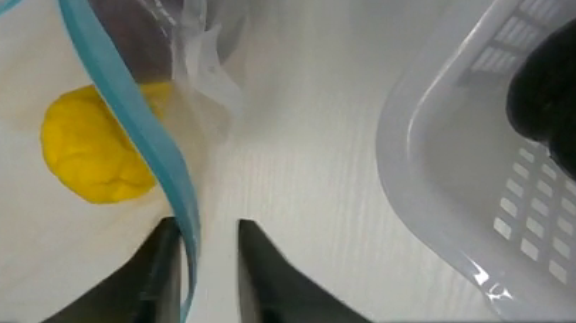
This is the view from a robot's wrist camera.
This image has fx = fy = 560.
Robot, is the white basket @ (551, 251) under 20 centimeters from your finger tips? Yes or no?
Yes.
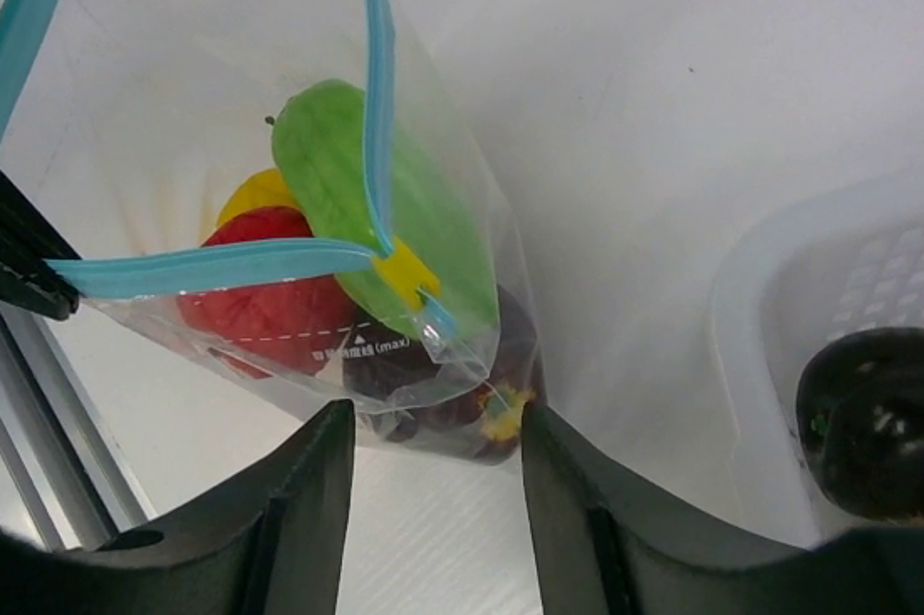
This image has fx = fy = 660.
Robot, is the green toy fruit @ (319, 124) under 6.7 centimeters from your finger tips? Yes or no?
No.
